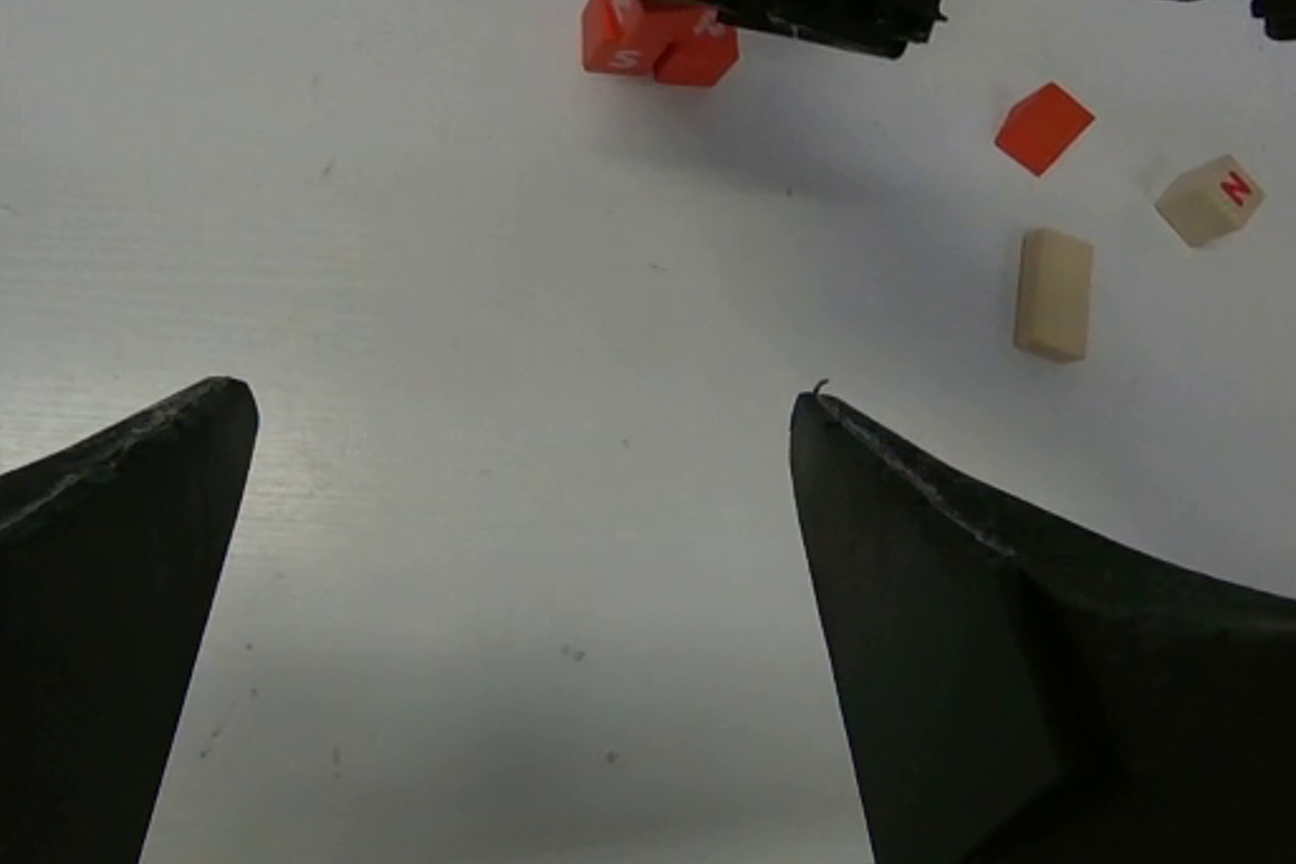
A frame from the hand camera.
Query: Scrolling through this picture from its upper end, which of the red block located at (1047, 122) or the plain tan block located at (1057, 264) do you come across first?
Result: The red block
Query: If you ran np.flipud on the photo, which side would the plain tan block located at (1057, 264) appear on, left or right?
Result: Right
